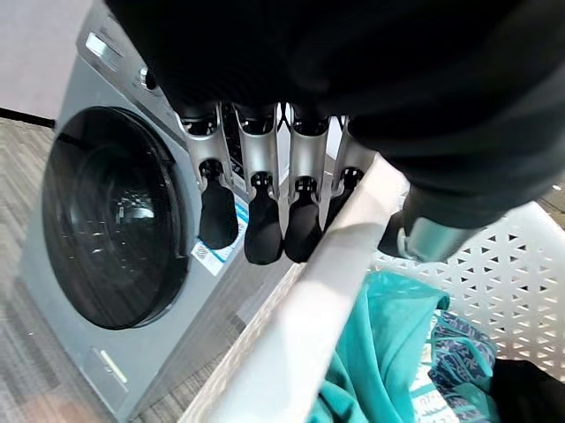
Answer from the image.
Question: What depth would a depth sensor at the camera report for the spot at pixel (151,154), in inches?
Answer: Maybe 17.9in.

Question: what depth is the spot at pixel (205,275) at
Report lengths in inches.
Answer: Roughly 17.7in.

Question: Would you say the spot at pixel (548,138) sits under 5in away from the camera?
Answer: Yes.

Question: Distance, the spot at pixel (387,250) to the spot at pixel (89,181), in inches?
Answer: Close to 24.5in.

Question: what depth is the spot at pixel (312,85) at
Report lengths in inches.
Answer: The depth is 2.5in.

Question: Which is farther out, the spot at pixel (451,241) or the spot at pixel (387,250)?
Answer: Farther: the spot at pixel (387,250)

